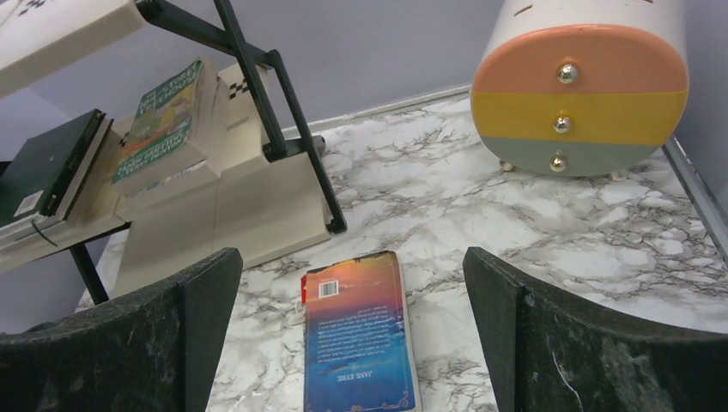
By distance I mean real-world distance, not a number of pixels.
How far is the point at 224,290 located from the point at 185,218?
2.369 ft

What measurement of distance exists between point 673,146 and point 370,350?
523mm

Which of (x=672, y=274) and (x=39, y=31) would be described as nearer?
(x=39, y=31)

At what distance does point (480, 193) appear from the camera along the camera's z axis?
601 mm

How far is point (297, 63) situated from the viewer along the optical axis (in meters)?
0.74

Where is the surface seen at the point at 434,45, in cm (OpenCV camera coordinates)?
(12.7, -30.5, 69.1)

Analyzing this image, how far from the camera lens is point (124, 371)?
2.99 inches

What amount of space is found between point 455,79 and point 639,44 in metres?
0.41

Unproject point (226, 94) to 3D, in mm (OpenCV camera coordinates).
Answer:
(-214, -173, 564)

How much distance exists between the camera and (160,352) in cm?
9.0

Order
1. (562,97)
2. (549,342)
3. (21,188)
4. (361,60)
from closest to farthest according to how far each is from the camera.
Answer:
(549,342) → (562,97) → (21,188) → (361,60)

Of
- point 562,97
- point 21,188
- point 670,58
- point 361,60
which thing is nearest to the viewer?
point 670,58

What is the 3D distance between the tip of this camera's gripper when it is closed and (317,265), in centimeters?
49.3

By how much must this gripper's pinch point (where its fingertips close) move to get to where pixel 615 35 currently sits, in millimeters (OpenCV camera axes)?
(250, -187, 209)

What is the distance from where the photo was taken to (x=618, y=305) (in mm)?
448

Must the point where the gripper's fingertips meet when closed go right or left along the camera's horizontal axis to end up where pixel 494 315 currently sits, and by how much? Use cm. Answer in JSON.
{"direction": "right", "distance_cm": 4.6}

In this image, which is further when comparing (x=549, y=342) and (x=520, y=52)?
(x=520, y=52)

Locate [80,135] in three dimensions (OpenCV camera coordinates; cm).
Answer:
(-42.3, -10.9, 54.3)

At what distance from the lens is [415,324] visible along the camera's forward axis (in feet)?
1.71

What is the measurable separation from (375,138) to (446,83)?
0.18m

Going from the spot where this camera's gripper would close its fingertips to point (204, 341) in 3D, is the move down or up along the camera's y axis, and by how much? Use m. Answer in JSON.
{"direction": "down", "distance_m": 0.022}

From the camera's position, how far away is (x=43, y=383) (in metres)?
0.06

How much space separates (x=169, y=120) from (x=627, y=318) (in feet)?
1.77

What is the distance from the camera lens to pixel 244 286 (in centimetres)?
65.9

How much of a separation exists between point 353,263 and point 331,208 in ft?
0.40

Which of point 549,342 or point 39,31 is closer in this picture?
point 549,342

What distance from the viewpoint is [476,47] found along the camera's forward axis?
0.69m
